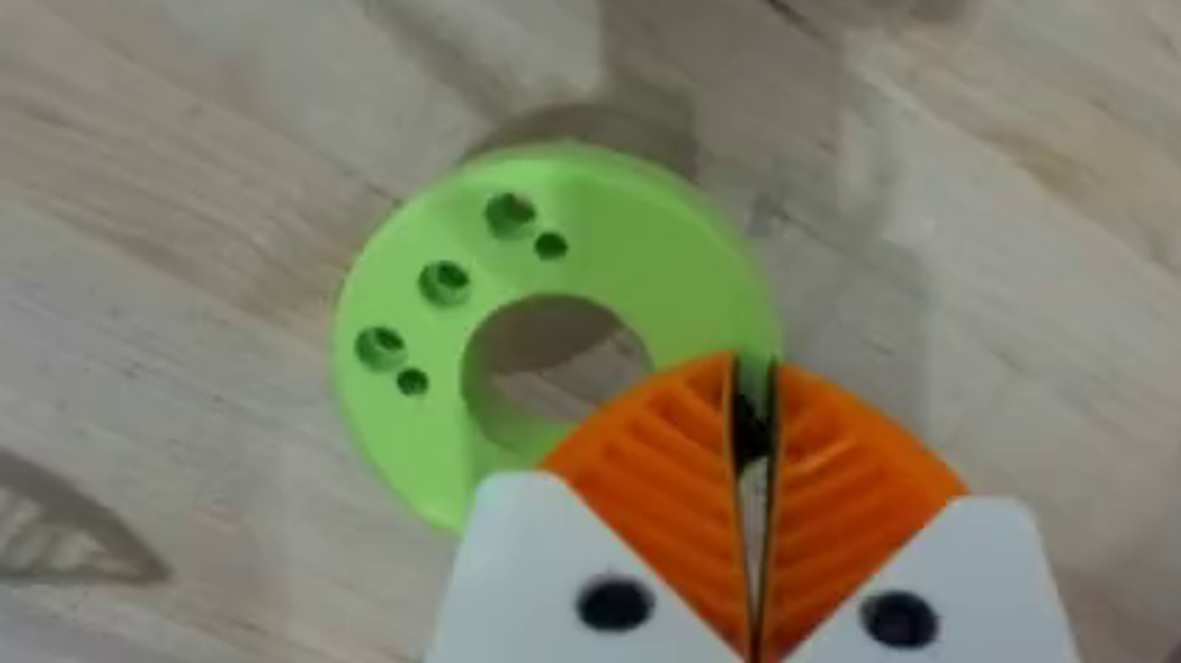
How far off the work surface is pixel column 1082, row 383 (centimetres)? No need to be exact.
It's 0 centimetres up.
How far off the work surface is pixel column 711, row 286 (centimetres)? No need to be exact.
It's 8 centimetres up.
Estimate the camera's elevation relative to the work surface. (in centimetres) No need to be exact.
It's 25 centimetres up.
